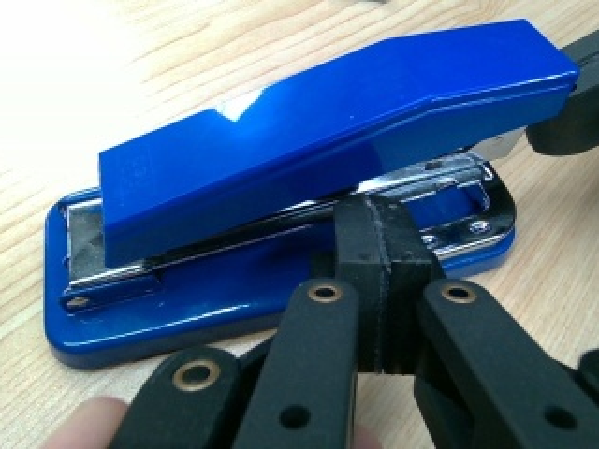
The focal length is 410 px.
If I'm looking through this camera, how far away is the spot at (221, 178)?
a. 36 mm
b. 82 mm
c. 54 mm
b
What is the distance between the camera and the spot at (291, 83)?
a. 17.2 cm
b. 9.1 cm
b
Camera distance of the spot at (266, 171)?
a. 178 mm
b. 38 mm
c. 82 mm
c
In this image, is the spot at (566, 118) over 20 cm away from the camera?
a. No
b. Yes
a
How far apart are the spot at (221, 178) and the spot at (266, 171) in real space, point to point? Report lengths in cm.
0.9 cm
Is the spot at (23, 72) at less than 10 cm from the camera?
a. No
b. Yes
a
